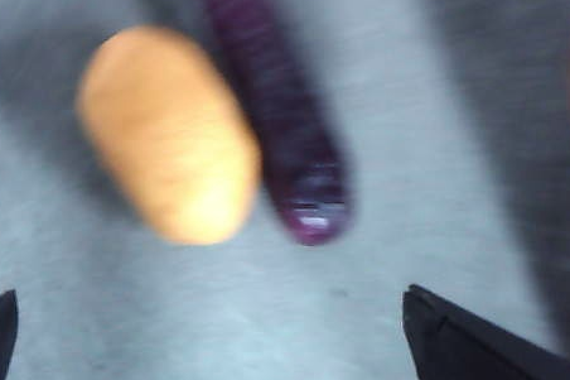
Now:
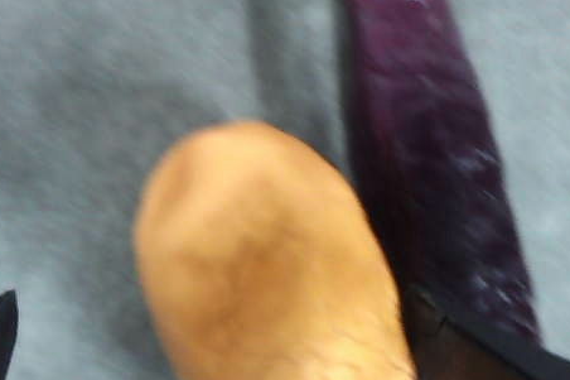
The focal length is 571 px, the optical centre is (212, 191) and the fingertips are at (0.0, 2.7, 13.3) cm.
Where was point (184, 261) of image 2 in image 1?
[104, 96]
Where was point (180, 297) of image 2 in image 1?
[106, 112]
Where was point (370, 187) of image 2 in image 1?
[222, 62]
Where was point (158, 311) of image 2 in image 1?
[96, 129]
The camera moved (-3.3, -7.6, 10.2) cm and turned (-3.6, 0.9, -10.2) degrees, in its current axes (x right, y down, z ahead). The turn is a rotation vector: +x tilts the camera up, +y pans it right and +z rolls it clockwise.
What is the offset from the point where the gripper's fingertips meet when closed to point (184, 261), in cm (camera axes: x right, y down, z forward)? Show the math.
Match in image 1: (104, 96)
Lens distortion: small
Corrected for the turn = (104, 96) rotated by (3.6, -0.9, 10.2) degrees = (115, 40)
Disparity in y = 40 - 261 = -221 px
Pixels from centre = 40 - 191 = -151 px
Depth = (focal length × move down - pixels from centre × move ahead) / disparity = (571 × (-7.6) - (-151) × 10.2) / (-221) = (-4339.6 - (-1540.2)) / (-221) = -2799.4 / (-221) = 12.7 cm
Right of the camera = (x - centre x) × depth / focal length = (184 - 212) × 12.7 / 571 = -0.6 cm
Down from the camera = (y - centre y) × depth / focal length = (261 - 191) × 12.7 / 571 = 1.6 cm
From the fingertips = (right, down, depth) - fingertips = (-0.6, 1.6, 12.7) - (0.0, 2.7, 13.3) = (-0.6, -1.1, -0.6) cm
If I closed now, would that point be between the fingertips? maybe
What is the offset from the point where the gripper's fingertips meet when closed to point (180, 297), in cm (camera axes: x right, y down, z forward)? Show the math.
Match in image 1: (106, 112)
Lens distortion: small
Corrected for the turn = (106, 112) rotated by (3.6, -0.9, 10.2) degrees = (115, 56)
Disparity in y = 56 - 297 = -241 px
Pixels from centre = 56 - 191 = -135 px
Depth = (focal length × move down - pixels from centre × move ahead) / disparity = (571 × (-7.6) - (-135) × 10.2) / (-241) = (-4339.6 - (-1377)) / (-241) = -2962.6 / (-241) = 12.3 cm
Right of the camera = (x - centre x) × depth / focal length = (180 - 212) × 12.3 / 571 = -0.7 cm
Down from the camera = (y - centre y) × depth / focal length = (297 - 191) × 12.3 / 571 = 2.3 cm
From the fingertips = (right, down, depth) - fingertips = (-0.7, 2.3, 12.3) - (0.0, 2.7, 13.3) = (-0.7, -0.4, -1.0) cm
If I closed now, would that point be between the fingertips? yes
